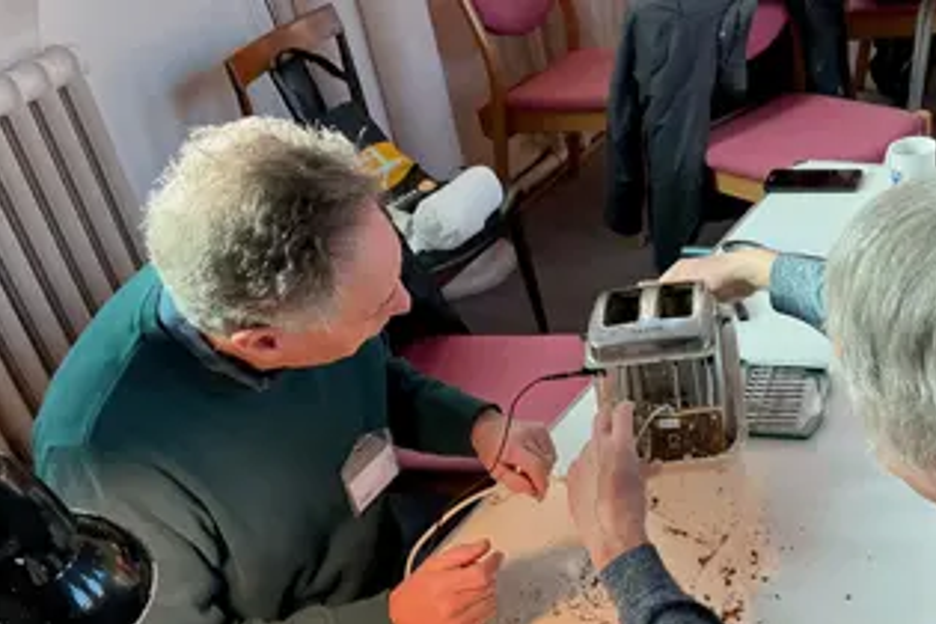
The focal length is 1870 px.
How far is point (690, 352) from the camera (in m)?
1.787
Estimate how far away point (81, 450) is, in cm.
177.3
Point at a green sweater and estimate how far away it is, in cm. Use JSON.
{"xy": [239, 500], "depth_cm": 186.1}
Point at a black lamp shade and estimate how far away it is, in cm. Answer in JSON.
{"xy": [60, 607], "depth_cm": 133.6}
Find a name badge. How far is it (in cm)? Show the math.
Position in the image: (369, 470)
Edges: (355, 512), (381, 432)
Span in the image = √((381 − 355)² + (512 − 432)²) = 84 px
Actual span ≈ 8.7 cm
Distance = focal length × actual span / span in the image = 1870 × 8.7 / 84 = 193.7 cm
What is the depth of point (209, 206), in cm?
170.1
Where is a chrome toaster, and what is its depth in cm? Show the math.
Position in the image: (670, 366)
Edges: (631, 289), (717, 453)
Span in the image = √((717 − 631)² + (453 − 289)²) = 185 px
Actual span ≈ 18.0 cm
Distance = focal length × actual span / span in the image = 1870 × 18.0 / 185 = 181.9 cm
